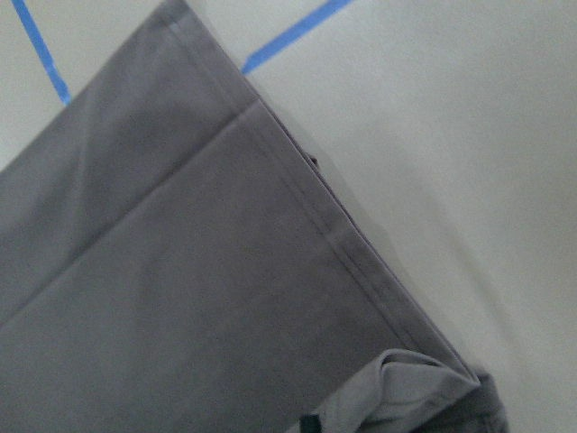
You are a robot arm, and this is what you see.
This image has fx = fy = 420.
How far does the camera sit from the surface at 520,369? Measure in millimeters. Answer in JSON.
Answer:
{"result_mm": 246}
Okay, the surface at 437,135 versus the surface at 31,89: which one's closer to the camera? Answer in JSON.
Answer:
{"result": "surface at 437,135"}
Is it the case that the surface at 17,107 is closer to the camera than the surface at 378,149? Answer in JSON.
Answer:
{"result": false}
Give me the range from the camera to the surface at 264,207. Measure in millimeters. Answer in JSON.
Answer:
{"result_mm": 283}
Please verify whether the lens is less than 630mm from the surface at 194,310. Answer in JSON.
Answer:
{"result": true}
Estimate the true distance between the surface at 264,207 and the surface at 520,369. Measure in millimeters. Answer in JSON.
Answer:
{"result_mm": 185}
